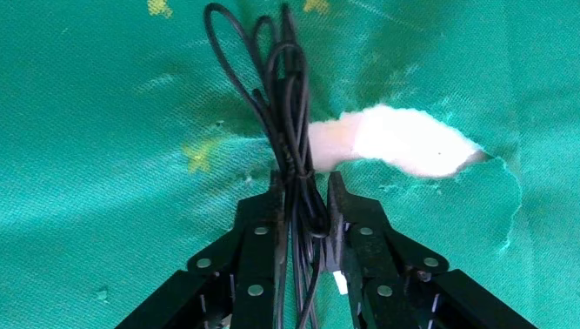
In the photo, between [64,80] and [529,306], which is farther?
[529,306]

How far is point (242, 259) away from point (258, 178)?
74mm

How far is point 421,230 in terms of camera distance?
0.619ft

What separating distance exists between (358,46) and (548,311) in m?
0.177

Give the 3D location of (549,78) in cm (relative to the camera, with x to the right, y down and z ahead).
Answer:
(13.2, -4.4, 19.6)

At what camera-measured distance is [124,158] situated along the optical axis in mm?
158

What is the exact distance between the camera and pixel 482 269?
19.7cm

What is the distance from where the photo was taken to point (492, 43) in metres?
0.188

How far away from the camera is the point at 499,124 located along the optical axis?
192 millimetres

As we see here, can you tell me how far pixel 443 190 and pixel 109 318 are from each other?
16.6cm

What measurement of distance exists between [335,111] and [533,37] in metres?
0.110

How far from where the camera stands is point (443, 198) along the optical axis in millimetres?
190

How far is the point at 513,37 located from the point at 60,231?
22.8cm

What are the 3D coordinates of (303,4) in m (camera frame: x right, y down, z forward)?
(0.006, -0.070, 0.168)

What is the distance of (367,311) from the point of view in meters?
0.085

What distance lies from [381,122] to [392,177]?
0.027 metres

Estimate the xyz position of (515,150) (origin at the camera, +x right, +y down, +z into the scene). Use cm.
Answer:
(11.5, -0.7, 19.5)

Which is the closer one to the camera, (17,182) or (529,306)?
(17,182)

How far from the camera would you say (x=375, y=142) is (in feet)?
0.590

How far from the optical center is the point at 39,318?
0.155 m

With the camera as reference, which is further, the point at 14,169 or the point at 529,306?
the point at 529,306
